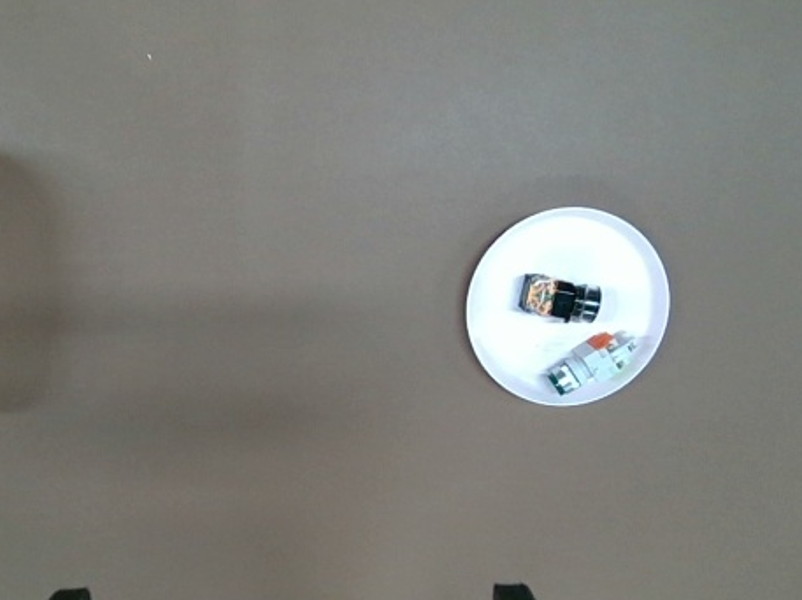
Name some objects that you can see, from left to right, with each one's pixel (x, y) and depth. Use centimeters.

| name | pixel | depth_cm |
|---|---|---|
| small black-capped bottle | [544, 295] | 60.8 |
| white round plate | [581, 244] | 62.0 |

